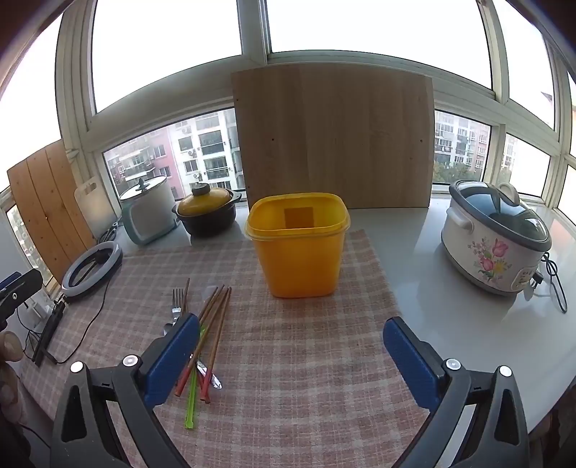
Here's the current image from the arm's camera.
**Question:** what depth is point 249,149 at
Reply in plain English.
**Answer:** Looking through the camera, point 249,149 is about 52 cm away.

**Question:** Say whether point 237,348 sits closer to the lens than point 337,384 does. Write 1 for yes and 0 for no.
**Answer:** 0

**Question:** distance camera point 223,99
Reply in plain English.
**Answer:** Point 223,99 sits 48 cm from the camera.

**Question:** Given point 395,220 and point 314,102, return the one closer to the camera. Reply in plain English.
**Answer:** For point 395,220 versus point 314,102, closer to the camera is point 314,102.

